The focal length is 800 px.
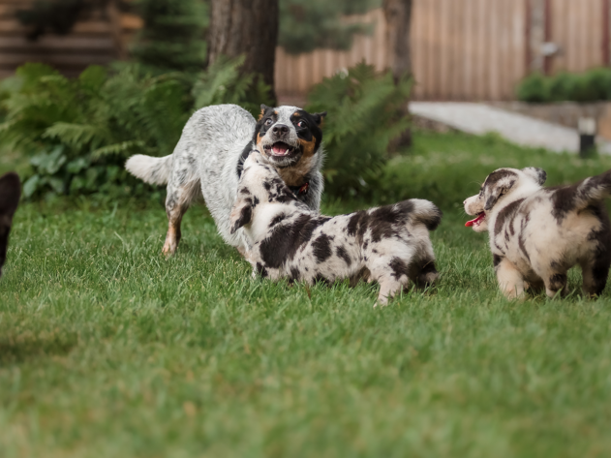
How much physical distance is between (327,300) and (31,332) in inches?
52.4

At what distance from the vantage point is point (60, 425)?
86.0 inches

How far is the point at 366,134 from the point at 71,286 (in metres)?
4.25

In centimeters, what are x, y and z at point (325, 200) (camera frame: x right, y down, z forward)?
(19, -26, 751)

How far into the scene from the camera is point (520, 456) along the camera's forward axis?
78.6 inches

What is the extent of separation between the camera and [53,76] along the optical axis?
25.7 feet

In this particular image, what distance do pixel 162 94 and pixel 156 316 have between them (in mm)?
4261

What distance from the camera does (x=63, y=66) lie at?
17.7 m

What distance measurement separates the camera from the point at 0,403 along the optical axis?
2.35m

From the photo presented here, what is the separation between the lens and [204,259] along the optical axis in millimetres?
5033

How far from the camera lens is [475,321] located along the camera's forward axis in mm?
3315

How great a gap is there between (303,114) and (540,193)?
164 centimetres

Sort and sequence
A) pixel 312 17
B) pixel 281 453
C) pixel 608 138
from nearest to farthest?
pixel 281 453 < pixel 608 138 < pixel 312 17

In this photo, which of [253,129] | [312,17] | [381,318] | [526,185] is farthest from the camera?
[312,17]

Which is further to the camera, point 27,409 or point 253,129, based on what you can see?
point 253,129

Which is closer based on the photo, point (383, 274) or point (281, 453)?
point (281, 453)

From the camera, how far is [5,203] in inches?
116

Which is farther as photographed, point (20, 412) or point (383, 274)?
point (383, 274)

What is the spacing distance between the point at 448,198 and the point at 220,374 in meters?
5.84

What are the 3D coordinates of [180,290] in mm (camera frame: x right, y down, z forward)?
(-617, 301, 3920)

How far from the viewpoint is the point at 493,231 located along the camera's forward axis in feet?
12.9

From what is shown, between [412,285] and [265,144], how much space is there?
48.6 inches

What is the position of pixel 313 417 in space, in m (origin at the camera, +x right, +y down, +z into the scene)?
(0.02, 0.53, 2.24)
